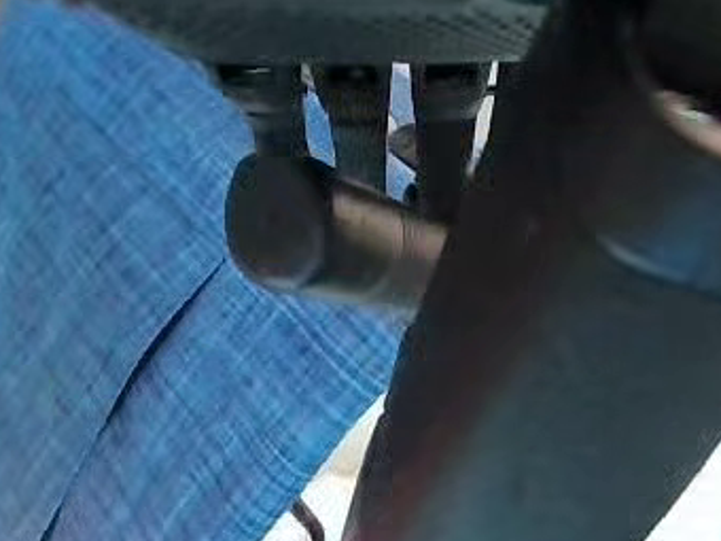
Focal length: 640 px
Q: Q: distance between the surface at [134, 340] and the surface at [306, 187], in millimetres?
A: 256 millimetres.
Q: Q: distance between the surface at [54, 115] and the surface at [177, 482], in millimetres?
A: 252 millimetres.
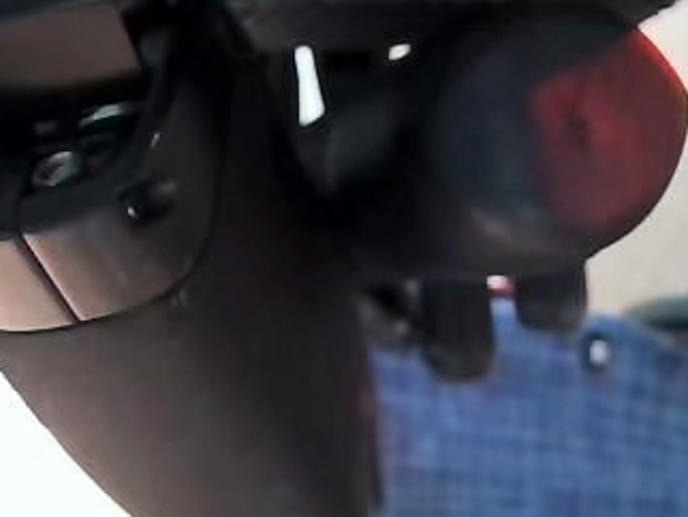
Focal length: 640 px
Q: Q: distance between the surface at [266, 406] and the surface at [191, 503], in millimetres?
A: 16 millimetres.
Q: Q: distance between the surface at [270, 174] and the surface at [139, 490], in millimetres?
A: 39 millimetres.
